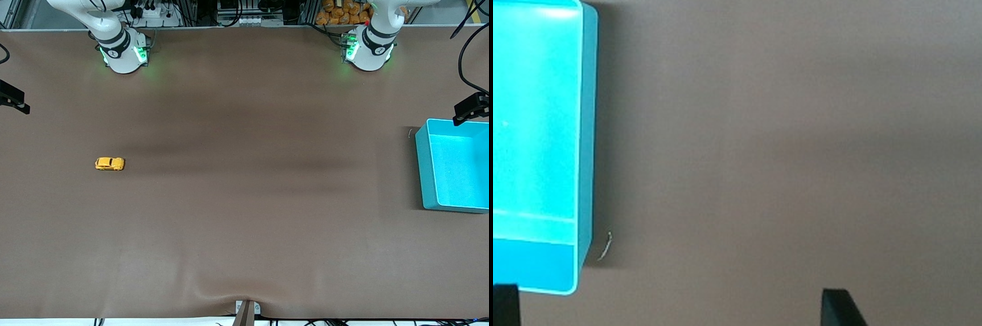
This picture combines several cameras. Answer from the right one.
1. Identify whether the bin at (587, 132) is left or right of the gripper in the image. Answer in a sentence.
I'd say left.
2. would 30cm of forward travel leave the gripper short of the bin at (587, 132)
Yes.
